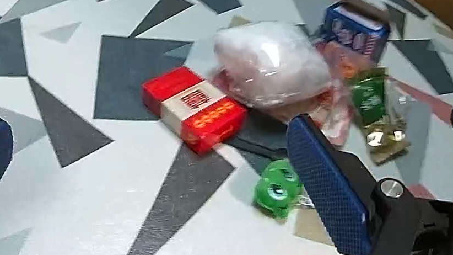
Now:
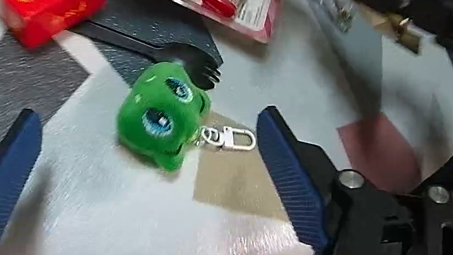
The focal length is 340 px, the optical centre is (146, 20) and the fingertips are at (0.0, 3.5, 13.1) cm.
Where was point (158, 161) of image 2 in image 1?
[276, 213]
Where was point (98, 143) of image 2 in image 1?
[241, 205]
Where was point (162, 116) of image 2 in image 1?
[279, 188]
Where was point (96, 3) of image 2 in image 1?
[238, 125]
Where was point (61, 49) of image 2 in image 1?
[217, 154]
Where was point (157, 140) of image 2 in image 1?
[276, 201]
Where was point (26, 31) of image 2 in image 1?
[199, 144]
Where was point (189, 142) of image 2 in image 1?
[292, 204]
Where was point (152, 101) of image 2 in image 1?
[273, 180]
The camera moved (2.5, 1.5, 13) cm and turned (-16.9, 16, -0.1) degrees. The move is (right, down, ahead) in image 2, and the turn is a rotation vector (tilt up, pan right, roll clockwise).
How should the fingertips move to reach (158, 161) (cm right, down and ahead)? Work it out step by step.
Match in image 1: (276, 213)
Lens distortion: too large to triangulate
Depth by eye ≈ 13.9 cm
Right of the camera ≈ 0.5 cm
Down from the camera ≈ 6.1 cm
Offset = (right, down, depth) - fingertips = (0.5, 6.1, 13.9) - (0.0, 3.5, 13.1) = (0.5, 2.6, 0.8) cm
Between the fingers? no
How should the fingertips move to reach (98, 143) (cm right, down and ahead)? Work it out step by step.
Match in image 1: (241, 205)
Lens distortion: too large to triangulate
Depth by eye ≈ 14.8 cm
Right of the camera ≈ -2.2 cm
Down from the camera ≈ 5.6 cm
Offset = (right, down, depth) - fingertips = (-2.2, 5.6, 14.8) - (0.0, 3.5, 13.1) = (-2.2, 2.1, 1.7) cm
Between the fingers? no
